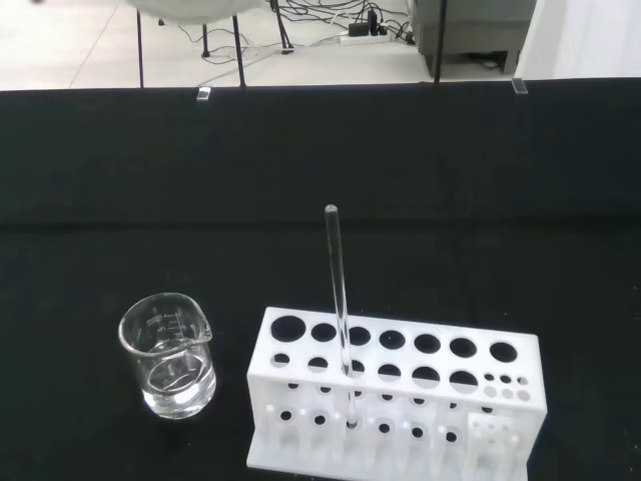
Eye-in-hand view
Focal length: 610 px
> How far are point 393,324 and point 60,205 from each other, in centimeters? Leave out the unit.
47.9
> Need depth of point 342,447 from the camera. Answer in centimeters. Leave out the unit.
50.0
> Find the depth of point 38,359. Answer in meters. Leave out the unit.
0.600
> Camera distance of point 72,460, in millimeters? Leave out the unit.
523
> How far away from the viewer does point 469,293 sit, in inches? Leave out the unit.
25.7
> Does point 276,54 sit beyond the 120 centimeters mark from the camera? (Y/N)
Y
